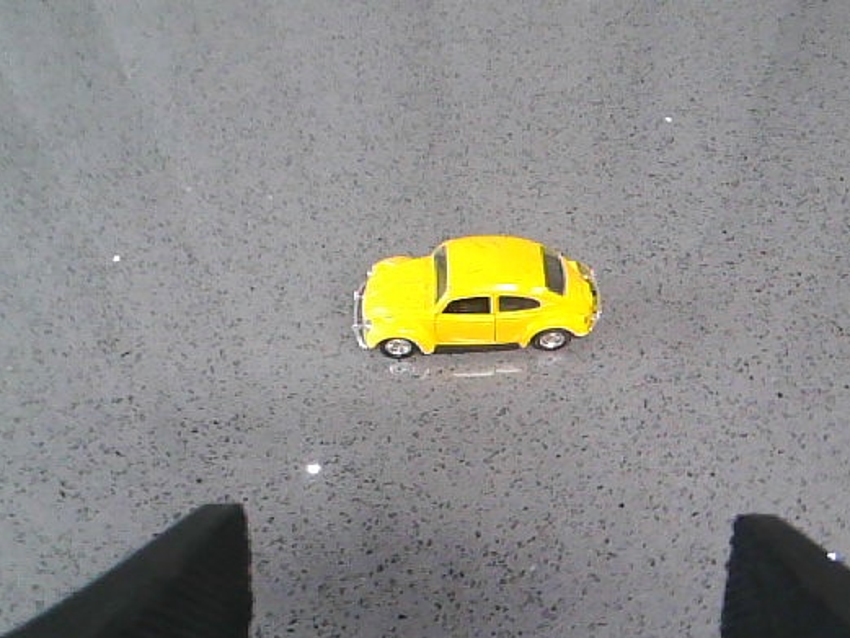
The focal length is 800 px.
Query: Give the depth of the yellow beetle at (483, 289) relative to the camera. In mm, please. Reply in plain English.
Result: The depth of the yellow beetle at (483, 289) is 341 mm.
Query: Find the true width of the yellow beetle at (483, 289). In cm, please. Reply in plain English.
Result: The estimated width of the yellow beetle at (483, 289) is 4.7 cm.
